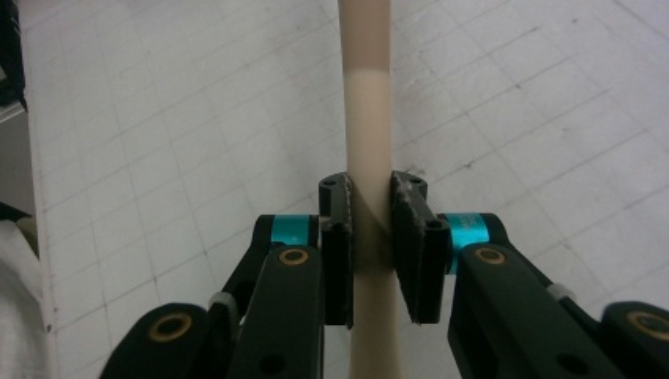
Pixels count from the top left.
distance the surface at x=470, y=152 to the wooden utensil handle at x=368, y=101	2 inches
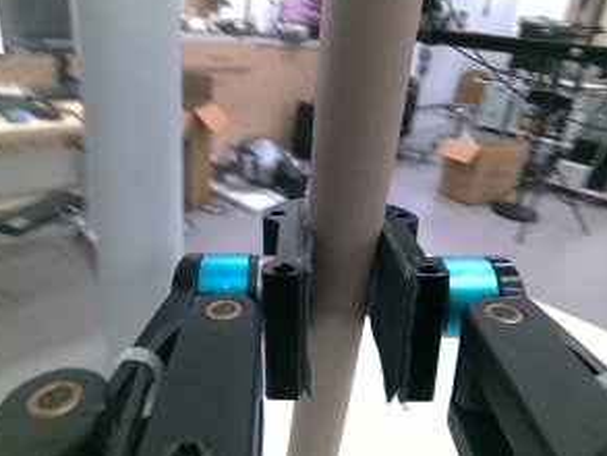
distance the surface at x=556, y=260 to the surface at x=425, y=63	79 inches
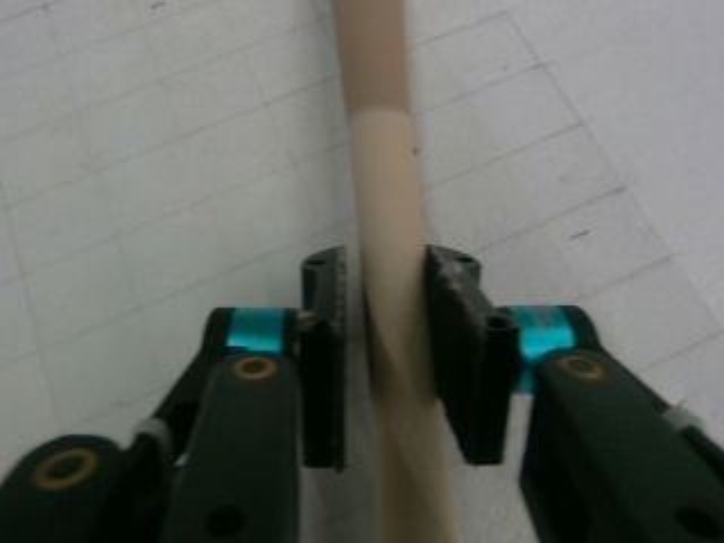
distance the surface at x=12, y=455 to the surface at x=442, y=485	4 inches
